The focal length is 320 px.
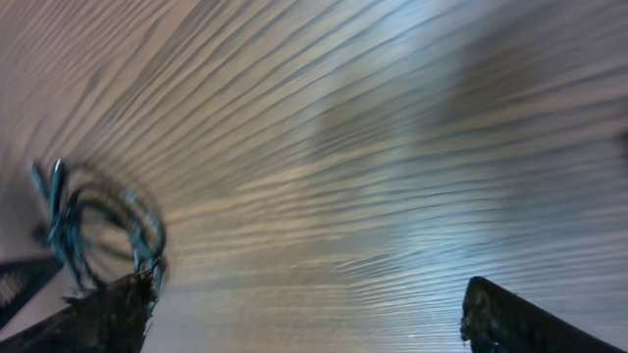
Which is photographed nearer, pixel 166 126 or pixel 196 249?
pixel 166 126

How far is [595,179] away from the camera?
0.145 metres

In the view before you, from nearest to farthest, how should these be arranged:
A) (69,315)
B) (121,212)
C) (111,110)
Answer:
(69,315) < (111,110) < (121,212)

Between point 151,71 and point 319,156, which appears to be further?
point 151,71

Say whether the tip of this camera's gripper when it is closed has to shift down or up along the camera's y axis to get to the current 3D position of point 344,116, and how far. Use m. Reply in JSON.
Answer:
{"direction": "up", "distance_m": 0.068}

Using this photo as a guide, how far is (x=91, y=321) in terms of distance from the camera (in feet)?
0.226

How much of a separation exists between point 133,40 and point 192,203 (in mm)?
123

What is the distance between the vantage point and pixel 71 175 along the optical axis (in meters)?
0.302

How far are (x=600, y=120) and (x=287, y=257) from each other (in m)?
0.195

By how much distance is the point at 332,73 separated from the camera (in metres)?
0.172

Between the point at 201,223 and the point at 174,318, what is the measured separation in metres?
0.147

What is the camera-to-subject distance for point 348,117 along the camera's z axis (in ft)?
0.583

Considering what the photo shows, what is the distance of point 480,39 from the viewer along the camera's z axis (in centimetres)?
14.1

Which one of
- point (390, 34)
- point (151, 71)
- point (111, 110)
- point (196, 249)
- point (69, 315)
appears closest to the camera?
point (69, 315)

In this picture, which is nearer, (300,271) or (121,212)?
(300,271)

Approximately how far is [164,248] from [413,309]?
0.220 m

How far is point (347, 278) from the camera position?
224 mm

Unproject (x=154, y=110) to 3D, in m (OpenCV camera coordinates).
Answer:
(-0.114, -0.047, 0.230)

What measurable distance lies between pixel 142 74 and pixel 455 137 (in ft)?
0.679

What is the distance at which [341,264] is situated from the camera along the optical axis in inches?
8.67

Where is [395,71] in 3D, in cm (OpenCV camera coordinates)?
(4.3, -5.2, 15.9)

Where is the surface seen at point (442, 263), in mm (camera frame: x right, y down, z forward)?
(79, 53, 191)

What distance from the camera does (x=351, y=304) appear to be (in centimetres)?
23.2

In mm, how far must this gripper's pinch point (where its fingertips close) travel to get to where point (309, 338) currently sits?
198

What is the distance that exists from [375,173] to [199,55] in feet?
0.429

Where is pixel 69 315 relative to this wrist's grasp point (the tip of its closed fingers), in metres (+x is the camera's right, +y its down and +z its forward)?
(-0.050, -0.006, -0.030)

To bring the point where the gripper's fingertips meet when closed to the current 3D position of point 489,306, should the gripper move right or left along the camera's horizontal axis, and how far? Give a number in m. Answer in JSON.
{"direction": "right", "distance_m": 0.047}
